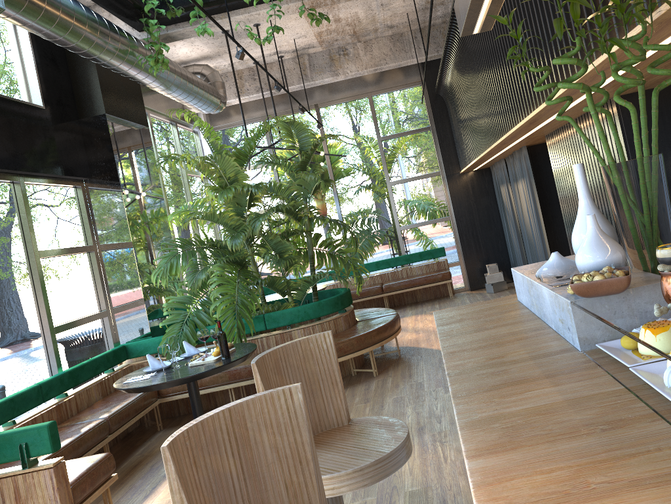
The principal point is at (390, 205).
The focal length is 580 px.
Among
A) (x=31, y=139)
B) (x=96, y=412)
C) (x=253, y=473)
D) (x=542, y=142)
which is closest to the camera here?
(x=253, y=473)

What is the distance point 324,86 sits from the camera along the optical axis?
1032cm

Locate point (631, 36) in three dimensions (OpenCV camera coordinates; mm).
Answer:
(849, -597, 2058)

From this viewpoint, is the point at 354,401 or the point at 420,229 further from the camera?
the point at 420,229

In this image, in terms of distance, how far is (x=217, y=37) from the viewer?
26.0ft

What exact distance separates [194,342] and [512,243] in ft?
17.0

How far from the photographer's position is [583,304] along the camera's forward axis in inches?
64.0

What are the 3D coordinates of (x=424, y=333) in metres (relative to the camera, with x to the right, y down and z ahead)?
(0.43, 1.64, 7.49)

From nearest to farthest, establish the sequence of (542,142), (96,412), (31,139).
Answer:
1. (96,412)
2. (31,139)
3. (542,142)

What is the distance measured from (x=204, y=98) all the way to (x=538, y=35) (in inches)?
204

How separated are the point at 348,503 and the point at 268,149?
7.79 metres

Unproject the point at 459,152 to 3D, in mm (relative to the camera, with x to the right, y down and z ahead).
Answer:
(1142, -878, 9683)

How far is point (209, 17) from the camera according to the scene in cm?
433

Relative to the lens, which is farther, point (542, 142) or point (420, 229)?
point (420, 229)

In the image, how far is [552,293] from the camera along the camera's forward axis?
6.33 ft

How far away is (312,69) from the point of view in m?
9.54

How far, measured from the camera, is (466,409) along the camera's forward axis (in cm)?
144

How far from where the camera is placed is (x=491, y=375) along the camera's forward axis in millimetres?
1669

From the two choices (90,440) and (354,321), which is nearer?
(90,440)

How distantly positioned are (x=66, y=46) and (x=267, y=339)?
10.8 ft

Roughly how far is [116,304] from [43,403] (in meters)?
1.38

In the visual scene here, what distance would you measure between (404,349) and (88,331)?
11.0 ft

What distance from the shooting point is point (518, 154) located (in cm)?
723
